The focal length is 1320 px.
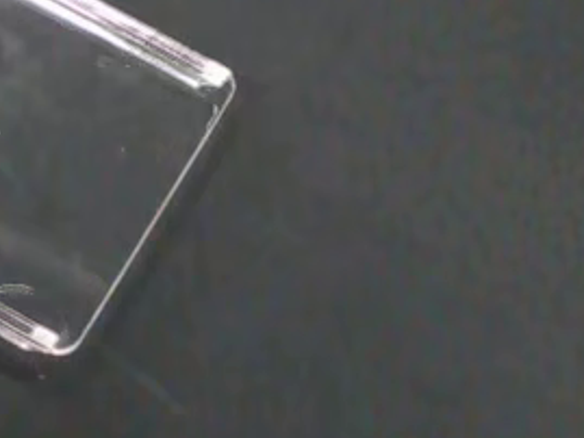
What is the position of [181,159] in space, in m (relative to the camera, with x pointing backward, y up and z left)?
(-0.361, 0.016, 0.030)

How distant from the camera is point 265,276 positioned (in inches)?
13.91

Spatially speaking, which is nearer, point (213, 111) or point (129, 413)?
point (129, 413)

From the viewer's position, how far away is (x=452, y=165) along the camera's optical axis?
378 mm

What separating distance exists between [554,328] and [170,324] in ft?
0.341

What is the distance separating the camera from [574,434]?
35.4cm

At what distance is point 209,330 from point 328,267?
0.123 ft

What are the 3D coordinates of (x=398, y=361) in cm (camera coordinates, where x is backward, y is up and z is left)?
(-35.2, -3.7, -2.8)

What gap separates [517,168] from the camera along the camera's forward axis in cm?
38.2

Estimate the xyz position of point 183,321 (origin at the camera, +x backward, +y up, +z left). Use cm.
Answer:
(-34.4, -2.7, 2.8)

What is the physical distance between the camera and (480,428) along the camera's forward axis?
0.350 m

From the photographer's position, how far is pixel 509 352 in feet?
1.179

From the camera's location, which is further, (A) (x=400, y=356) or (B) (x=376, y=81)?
(B) (x=376, y=81)

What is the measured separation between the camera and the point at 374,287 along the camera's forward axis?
1.177ft

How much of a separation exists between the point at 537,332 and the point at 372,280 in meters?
0.046

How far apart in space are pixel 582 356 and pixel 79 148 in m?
0.146

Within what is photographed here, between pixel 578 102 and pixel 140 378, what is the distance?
15.5 centimetres

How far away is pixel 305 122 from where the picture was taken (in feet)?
1.227

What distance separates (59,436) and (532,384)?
0.406ft

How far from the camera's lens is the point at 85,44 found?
1.210ft

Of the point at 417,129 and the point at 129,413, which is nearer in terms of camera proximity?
the point at 129,413
